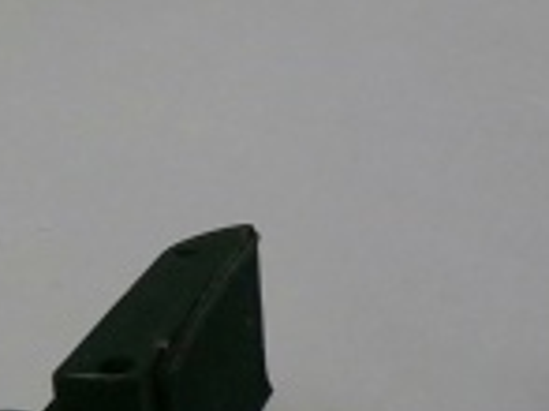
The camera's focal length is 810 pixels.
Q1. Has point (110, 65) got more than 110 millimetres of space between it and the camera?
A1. Yep

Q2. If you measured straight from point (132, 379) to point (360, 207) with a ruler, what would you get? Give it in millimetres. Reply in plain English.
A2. Estimated: 132 millimetres.

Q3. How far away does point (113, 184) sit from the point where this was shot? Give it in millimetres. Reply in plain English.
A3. Point (113, 184) sits about 213 millimetres away.

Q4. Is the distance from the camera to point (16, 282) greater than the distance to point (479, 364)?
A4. Yep

